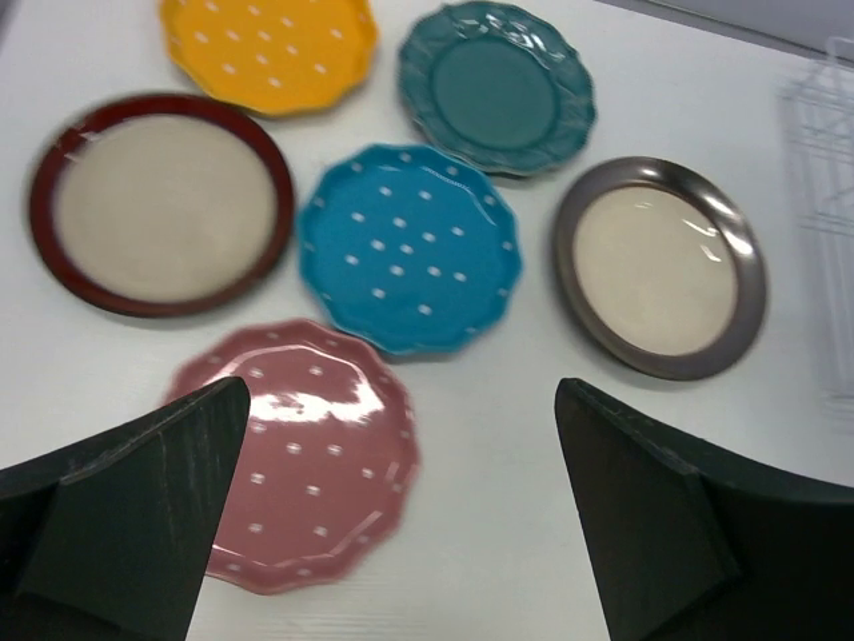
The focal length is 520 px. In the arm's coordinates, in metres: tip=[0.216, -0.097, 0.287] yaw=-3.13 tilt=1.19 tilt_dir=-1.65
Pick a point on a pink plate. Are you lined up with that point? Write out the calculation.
Pink plate: at (327, 464)
Going straight down, the gripper lands at: (336, 453)
Error right in the picture ~ -0.006 m
Error up in the picture ~ -0.009 m
Picture right, in the arm's axes = (cos(yaw), sin(yaw)) = (cos(-3.13), sin(-3.13)) = (-1.000, -0.012)
Picture up, in the arm's axes = (-sin(yaw), cos(yaw)) = (0.012, -1.000)
Move = error right * picture right + error up * picture up = -0.006 * (-1.000, -0.012) + (-0.009) * (0.012, -1.000) = (0.006, 0.009) m
Goal = tip + move = (0.216, -0.097) + (0.006, 0.009) = (0.222, -0.088) m
Length of the move = sqrt(0.006**2 + 0.009**2) = 0.011 m
Lined up (within 0.02 m)? 0.011 < 0.02, so yes
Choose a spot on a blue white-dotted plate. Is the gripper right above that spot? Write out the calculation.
Blue white-dotted plate: at (410, 259)
Going straight down, the gripper lands at: (336, 453)
Error right in the picture ~ 0.055 m
Error up in the picture ~ 0.165 m
Picture right, in the arm's axes = (cos(yaw), sin(yaw)) = (cos(-3.13), sin(-3.13)) = (-1.000, -0.012)
Picture up, in the arm's axes = (-sin(yaw), cos(yaw)) = (0.012, -1.000)
Move = error right * picture right + error up * picture up = 0.055 * (-1.000, -0.012) + 0.165 * (0.012, -1.000) = (-0.053, -0.166) m
Goal = tip + move = (0.216, -0.097) + (-0.053, -0.166) = (0.163, -0.263) m
Length of the move = sqrt((-0.053)**2 + (-0.166)**2) = 0.174 m
Lined up (within 0.02 m)? 0.174 >= 0.02, so no
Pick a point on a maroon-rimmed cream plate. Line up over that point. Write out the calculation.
Maroon-rimmed cream plate: at (111, 114)
Going straight down, the gripper lands at: (336, 453)
Error right in the picture ~ -0.202 m
Error up in the picture ~ 0.267 m
Picture right, in the arm's axes = (cos(yaw), sin(yaw)) = (cos(-3.13), sin(-3.13)) = (-1.000, -0.012)
Picture up, in the arm's axes = (-sin(yaw), cos(yaw)) = (0.012, -1.000)
Move = error right * picture right + error up * picture up = -0.202 * (-1.000, -0.012) + 0.267 * (0.012, -1.000) = (0.205, -0.265) m
Goal = tip + move = (0.216, -0.097) + (0.205, -0.265) = (0.421, -0.362) m
Length of the move = sqrt(0.205**2 + (-0.265)**2) = 0.335 m
Lined up before the move (within 0.02 m)? 0.335 >= 0.02, so no
